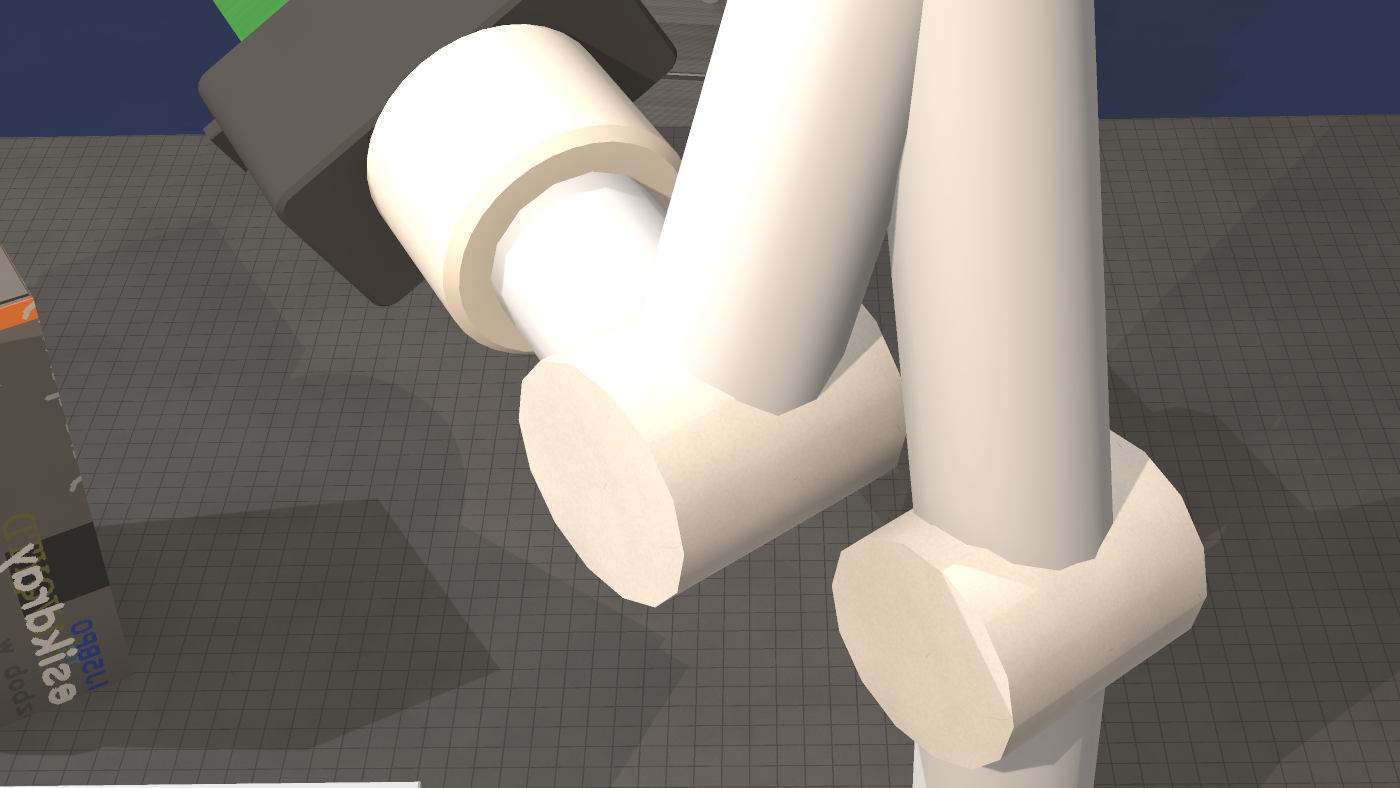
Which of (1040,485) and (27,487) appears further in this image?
(27,487)

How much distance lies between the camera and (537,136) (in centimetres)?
51.9

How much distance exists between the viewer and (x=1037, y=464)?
0.476 metres

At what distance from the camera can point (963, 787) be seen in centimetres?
53.6

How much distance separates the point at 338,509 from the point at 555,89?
31.0 centimetres

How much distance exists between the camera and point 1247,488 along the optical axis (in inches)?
31.31

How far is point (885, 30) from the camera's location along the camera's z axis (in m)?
0.425

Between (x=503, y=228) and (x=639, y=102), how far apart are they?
75.15 inches

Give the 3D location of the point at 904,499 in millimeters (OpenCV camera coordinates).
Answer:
(75, 39, 796)

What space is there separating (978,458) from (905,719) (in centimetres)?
8.0

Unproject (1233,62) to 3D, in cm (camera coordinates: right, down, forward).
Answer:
(64.2, -39.9, 260.6)

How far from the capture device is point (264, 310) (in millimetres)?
905

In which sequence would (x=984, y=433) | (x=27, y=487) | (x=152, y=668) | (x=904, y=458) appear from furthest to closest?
(x=904, y=458) > (x=152, y=668) > (x=27, y=487) > (x=984, y=433)

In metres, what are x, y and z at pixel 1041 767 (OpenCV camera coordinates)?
(0.083, 0.091, 0.526)

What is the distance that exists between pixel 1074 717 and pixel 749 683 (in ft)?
0.712

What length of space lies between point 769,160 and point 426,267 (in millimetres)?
130

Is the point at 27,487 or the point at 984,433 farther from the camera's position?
the point at 27,487

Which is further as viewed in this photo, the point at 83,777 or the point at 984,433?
the point at 83,777

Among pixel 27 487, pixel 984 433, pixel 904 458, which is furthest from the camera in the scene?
pixel 904 458

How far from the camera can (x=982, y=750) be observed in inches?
19.74

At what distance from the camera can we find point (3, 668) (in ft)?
2.315

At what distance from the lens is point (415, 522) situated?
795 mm

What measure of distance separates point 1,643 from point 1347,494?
0.473m
